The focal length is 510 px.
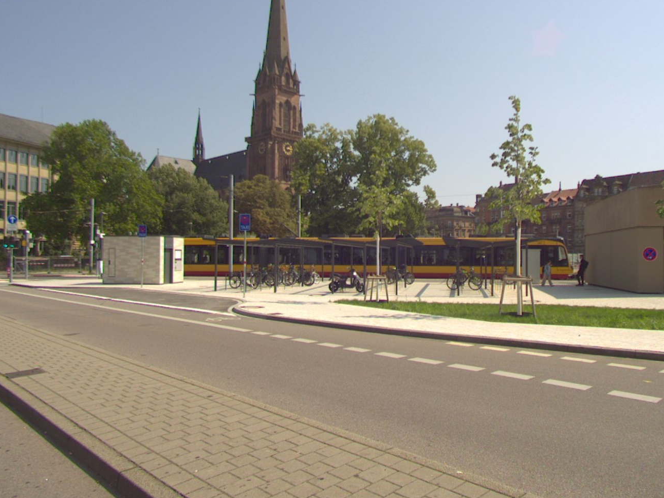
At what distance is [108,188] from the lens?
73.6m

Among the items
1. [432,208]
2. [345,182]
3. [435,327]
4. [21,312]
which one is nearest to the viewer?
[435,327]

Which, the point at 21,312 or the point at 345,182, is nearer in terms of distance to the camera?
the point at 21,312

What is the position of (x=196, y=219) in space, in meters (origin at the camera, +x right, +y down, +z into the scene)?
(-20.93, -4.51, 82.06)

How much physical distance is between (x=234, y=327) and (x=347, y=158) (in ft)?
209

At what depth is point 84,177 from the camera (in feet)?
237

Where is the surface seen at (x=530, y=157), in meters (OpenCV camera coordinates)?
(5.44, -2.43, 13.58)

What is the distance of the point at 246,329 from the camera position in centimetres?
1185

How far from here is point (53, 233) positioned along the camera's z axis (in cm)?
7299

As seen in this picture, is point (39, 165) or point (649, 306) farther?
point (39, 165)

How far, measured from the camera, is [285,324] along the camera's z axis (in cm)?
1270

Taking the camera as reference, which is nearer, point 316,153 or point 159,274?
point 159,274

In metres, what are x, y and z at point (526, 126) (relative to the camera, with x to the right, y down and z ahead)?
(5.37, -3.28, 13.70)

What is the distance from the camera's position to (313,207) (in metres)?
71.4

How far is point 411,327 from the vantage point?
36.8 ft

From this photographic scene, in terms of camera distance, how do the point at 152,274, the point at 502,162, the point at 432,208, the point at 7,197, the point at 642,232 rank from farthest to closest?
the point at 7,197, the point at 432,208, the point at 152,274, the point at 642,232, the point at 502,162

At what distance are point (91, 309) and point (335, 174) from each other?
57776 millimetres

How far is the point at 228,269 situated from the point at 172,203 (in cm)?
4198

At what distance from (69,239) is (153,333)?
79286 millimetres

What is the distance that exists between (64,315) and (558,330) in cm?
1331

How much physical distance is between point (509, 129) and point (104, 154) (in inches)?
2851

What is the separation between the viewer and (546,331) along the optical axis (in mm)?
10438

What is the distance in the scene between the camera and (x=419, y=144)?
6977cm
